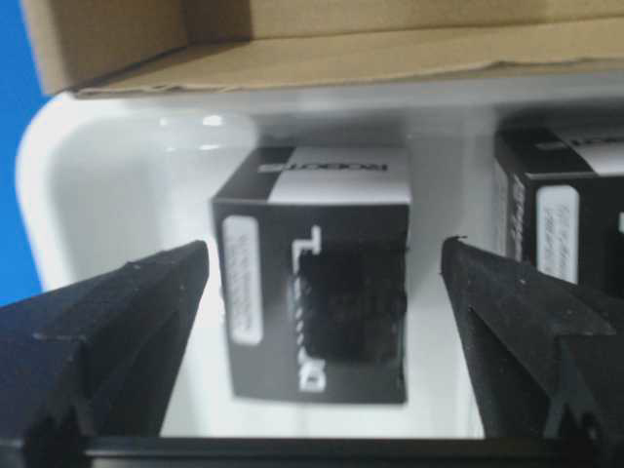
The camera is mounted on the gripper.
| the box at (313, 219) length estimate | 7.1 centimetres |
